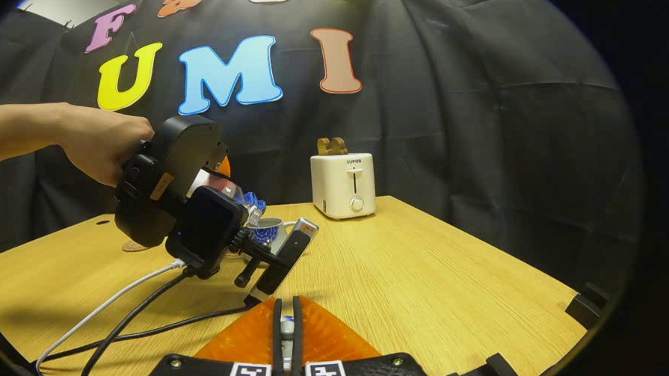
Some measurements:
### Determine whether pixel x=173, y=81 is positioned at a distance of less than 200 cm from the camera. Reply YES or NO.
YES

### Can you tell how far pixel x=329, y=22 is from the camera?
70.6 cm

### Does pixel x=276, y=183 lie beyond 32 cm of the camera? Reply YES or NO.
YES

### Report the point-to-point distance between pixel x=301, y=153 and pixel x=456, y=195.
51.4 cm

